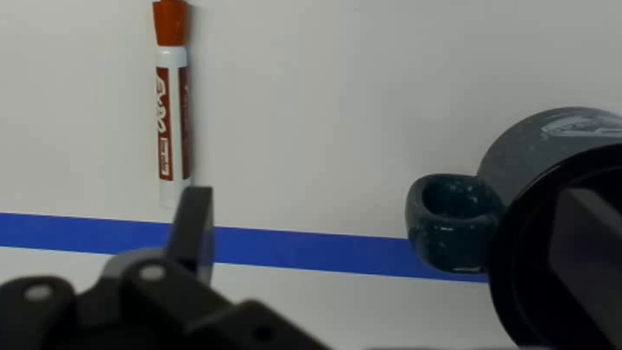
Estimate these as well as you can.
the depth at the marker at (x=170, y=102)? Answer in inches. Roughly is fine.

14 in.

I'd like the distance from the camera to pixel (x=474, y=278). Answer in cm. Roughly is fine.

37 cm.

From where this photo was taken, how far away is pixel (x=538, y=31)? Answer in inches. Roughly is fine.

13 in.

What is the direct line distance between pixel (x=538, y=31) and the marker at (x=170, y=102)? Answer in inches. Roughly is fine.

8 in.

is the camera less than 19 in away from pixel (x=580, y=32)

Yes.

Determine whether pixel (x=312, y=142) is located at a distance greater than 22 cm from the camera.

Yes.

